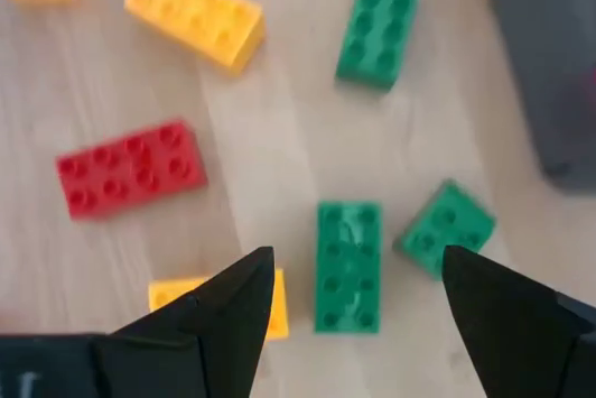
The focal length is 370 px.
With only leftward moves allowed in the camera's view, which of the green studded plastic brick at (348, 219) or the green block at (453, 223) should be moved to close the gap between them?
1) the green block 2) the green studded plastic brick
1
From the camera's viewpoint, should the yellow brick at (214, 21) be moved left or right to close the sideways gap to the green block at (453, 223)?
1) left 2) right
2
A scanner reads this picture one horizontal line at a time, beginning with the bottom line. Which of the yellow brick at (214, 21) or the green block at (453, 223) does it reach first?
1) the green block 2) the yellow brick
1
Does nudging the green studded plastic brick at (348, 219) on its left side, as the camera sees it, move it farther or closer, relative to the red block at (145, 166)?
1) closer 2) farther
2
